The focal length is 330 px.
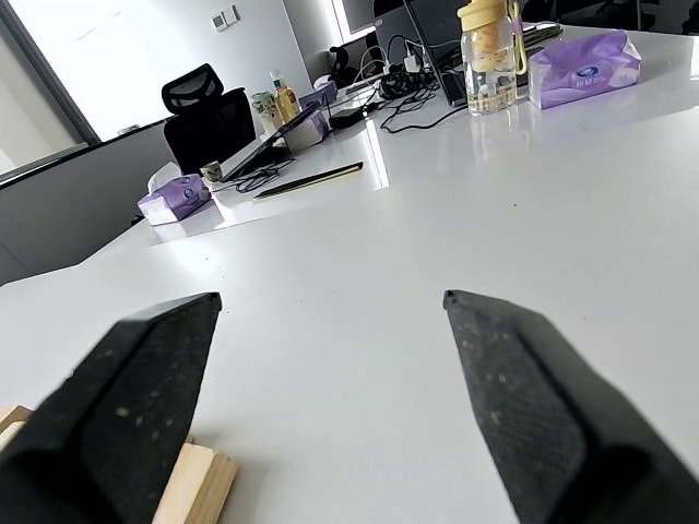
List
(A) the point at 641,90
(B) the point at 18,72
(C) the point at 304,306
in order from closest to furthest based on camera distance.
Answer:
1. (C) the point at 304,306
2. (A) the point at 641,90
3. (B) the point at 18,72

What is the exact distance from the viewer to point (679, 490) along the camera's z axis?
0.131 feet

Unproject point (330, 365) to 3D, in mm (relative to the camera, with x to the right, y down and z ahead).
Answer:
(-6, 57, 221)

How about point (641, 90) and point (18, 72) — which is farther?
point (18, 72)

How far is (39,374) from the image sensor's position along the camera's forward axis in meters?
0.355

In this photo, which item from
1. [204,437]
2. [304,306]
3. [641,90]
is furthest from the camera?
[641,90]

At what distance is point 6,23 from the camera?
140.3 cm

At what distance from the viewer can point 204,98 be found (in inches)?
63.70

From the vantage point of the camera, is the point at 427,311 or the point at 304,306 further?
the point at 304,306

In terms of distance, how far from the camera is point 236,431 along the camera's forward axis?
0.670 ft

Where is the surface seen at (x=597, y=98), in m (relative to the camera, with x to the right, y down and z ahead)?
(0.347, -0.244, 0.443)

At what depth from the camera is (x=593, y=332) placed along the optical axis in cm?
17.5

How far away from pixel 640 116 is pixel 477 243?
0.274m

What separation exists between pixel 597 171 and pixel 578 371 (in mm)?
329

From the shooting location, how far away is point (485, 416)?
7.8 cm

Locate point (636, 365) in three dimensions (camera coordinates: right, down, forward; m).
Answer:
(0.139, 0.039, 0.154)

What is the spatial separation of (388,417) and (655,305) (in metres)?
0.154

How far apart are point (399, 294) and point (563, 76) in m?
0.445

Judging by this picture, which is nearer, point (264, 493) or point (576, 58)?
point (264, 493)

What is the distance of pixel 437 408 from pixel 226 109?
182.1 cm

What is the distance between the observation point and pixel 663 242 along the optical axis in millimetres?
207

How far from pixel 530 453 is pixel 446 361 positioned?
13.4 centimetres

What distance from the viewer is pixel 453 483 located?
14.2 cm
